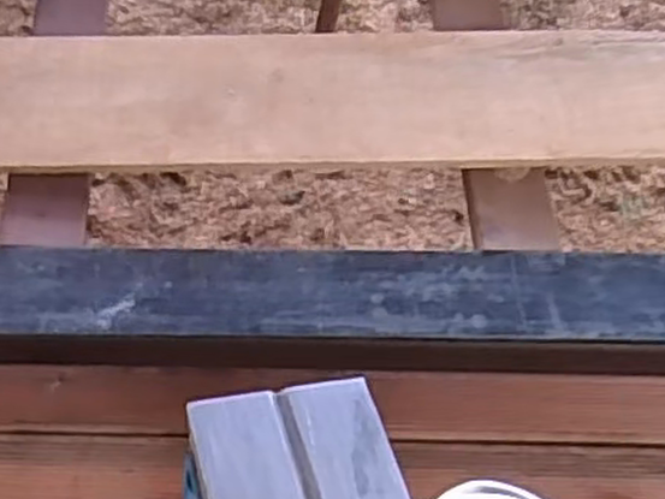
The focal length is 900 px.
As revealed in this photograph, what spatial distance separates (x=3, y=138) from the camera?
3.115 ft

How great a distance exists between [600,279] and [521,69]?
0.276 meters

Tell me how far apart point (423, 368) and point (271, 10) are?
5.568 ft

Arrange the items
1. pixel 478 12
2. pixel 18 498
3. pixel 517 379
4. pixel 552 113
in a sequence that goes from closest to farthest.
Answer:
pixel 18 498 → pixel 517 379 → pixel 552 113 → pixel 478 12

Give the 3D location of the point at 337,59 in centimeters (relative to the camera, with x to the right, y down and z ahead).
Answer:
(0.5, -22.8, 106.1)

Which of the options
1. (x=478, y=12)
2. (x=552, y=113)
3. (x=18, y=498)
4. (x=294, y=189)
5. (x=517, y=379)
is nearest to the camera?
(x=18, y=498)

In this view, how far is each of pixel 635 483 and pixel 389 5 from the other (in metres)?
1.841

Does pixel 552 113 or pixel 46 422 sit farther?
pixel 552 113

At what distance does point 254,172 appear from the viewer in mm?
2091

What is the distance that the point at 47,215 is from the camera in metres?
0.951

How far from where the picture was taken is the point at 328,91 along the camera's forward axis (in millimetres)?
1030

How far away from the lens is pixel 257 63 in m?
1.039

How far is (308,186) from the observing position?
2.108m

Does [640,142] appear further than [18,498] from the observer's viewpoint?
Yes

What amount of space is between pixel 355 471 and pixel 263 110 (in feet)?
2.306

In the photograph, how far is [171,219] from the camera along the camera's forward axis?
201.0 centimetres

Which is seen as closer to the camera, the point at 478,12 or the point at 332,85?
the point at 332,85

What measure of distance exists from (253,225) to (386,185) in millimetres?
338

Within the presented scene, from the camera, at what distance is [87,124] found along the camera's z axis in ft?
3.171

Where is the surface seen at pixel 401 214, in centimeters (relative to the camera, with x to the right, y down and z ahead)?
(15.4, -8.4, 209.9)

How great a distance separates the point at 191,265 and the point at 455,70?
404 mm

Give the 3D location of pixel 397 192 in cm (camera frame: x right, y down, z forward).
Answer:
(14.9, -13.7, 213.0)

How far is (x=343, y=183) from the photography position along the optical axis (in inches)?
83.86
